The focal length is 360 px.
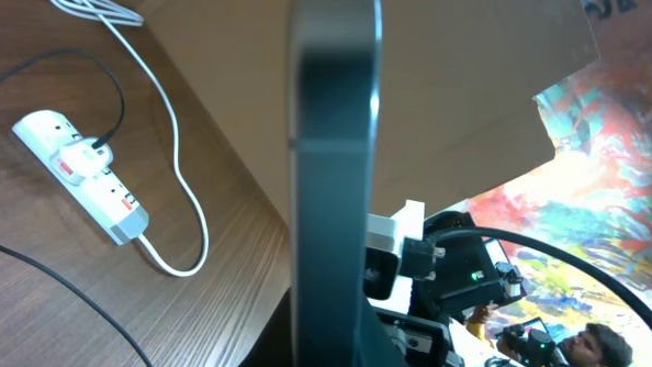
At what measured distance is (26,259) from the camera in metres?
0.390

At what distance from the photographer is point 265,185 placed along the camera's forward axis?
91.5cm

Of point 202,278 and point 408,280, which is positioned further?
point 202,278

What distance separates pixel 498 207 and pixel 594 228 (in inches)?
24.08

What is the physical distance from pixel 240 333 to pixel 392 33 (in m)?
0.650

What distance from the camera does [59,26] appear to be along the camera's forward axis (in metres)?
0.580

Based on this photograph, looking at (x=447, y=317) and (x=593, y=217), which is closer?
(x=447, y=317)

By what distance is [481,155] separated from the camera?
809 mm

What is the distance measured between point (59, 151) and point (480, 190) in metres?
0.805

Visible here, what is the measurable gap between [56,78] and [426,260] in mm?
609

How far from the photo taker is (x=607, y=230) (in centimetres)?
222.4

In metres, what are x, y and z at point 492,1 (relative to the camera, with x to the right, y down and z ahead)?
(0.324, -0.354, 0.686)

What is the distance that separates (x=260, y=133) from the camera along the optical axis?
2.826 feet

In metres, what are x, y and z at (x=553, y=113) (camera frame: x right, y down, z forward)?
(1.321, -0.405, 2.052)

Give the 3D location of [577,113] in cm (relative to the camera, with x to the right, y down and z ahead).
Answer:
(144.7, -40.1, 202.9)

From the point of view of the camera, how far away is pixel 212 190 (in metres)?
0.737

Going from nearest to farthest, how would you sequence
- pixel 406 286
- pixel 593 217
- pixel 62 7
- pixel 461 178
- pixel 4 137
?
pixel 406 286
pixel 4 137
pixel 62 7
pixel 461 178
pixel 593 217

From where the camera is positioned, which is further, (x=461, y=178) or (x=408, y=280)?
(x=461, y=178)

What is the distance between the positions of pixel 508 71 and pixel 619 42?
1716 millimetres

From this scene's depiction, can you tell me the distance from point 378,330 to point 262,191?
2.836 feet

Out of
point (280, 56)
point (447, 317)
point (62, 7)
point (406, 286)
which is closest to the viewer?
point (406, 286)

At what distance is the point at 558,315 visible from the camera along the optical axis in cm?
251.1

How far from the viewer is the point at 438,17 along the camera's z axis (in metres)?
0.710
